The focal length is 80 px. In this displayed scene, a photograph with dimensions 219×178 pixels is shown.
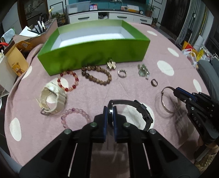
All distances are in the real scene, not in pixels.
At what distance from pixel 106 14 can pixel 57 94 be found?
2.04 m

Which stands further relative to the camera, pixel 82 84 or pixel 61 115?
pixel 82 84

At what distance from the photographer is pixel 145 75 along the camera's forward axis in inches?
8.01

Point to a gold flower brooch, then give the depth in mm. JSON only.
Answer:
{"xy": [111, 64], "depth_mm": 202}

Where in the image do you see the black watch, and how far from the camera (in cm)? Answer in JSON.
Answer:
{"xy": [142, 111], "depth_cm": 12.5}

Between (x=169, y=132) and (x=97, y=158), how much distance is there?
0.16m

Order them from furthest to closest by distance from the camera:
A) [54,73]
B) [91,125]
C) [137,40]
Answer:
[54,73] > [137,40] > [91,125]

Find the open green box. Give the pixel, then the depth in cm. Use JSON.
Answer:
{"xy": [95, 54], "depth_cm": 18.0}

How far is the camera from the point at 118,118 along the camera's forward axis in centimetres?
9.0

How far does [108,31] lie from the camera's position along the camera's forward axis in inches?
12.41

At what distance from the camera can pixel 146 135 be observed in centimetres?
6.4

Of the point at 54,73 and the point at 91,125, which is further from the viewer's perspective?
the point at 54,73

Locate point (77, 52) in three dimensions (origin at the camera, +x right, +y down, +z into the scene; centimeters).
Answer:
(-6.9, -7.3, 16.1)

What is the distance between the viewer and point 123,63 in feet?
0.74

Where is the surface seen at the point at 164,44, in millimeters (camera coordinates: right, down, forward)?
(297, -225, 337)

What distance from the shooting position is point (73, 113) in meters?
0.15

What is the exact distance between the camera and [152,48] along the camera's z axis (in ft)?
0.95

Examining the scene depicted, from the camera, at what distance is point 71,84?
0.593ft

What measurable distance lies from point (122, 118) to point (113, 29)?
36.2cm

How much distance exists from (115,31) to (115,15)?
167.1 centimetres
